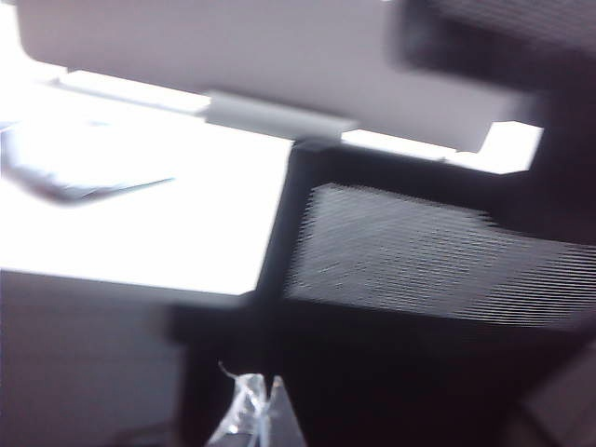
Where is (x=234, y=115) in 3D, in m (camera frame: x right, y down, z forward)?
(-0.179, -0.274, 1.057)

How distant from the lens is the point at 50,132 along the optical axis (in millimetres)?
643

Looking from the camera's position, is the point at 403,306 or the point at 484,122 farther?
the point at 484,122

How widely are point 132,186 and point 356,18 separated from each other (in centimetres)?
69.8

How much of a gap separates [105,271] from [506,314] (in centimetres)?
46.3

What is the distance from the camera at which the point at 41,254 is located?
0.48 meters

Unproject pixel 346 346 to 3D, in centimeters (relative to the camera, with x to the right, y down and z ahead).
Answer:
(4.8, 14.3, 49.5)

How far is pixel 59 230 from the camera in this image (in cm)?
52.5

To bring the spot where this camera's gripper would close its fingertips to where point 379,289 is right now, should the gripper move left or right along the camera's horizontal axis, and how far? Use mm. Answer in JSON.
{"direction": "right", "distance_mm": 86}

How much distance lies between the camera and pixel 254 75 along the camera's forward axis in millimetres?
1084

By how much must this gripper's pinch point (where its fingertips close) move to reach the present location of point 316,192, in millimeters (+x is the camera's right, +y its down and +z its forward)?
(18, -64, 245)

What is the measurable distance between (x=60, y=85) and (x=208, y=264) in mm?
756

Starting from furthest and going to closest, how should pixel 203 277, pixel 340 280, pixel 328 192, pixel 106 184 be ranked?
1. pixel 106 184
2. pixel 203 277
3. pixel 340 280
4. pixel 328 192

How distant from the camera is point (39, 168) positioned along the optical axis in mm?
580

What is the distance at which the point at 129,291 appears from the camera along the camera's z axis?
48.3 cm

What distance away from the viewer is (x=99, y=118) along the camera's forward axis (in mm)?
747

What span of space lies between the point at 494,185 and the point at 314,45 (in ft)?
2.75

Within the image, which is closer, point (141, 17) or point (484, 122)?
point (141, 17)

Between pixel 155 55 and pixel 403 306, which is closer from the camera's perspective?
pixel 403 306

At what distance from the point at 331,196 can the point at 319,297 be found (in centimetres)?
13.8

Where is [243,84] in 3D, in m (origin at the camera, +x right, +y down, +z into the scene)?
(-0.161, -0.363, 1.094)

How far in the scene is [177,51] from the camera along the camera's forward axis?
103.6cm

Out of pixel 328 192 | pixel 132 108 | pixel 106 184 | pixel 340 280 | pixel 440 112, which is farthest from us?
pixel 440 112

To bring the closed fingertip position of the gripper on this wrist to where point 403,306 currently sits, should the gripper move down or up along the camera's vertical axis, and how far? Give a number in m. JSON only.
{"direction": "down", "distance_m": 0.052}

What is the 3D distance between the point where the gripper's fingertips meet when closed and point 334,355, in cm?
42.6

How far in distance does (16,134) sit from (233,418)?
26.60 inches

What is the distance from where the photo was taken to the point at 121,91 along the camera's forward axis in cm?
107.0
